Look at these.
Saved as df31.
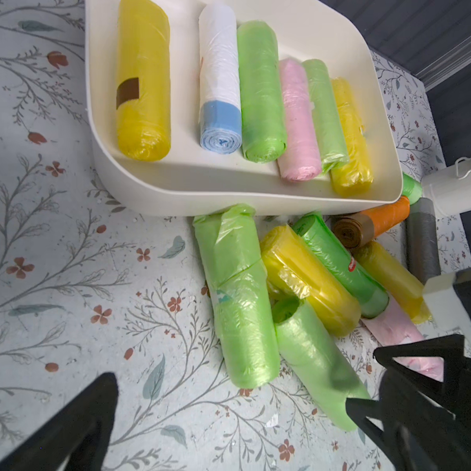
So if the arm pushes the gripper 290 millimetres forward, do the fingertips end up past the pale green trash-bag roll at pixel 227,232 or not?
Yes

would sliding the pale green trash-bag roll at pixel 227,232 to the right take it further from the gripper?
No

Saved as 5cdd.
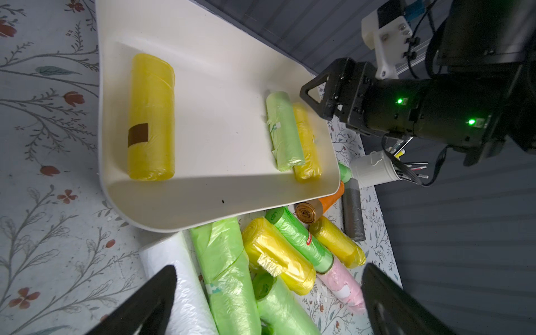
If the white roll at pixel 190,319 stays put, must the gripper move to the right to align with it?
No

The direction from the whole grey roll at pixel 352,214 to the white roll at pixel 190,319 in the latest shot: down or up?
Down

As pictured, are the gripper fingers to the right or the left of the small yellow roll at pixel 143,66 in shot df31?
Right

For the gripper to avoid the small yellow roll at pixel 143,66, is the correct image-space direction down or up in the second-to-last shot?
Down

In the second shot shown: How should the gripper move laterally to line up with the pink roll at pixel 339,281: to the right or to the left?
Right

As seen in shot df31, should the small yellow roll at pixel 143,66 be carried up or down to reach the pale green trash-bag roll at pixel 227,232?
Down

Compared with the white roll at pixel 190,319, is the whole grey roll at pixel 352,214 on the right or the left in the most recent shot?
Right

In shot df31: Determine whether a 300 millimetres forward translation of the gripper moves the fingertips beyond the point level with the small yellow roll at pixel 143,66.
Yes

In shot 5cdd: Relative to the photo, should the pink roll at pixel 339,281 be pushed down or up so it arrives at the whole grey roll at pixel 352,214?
Up

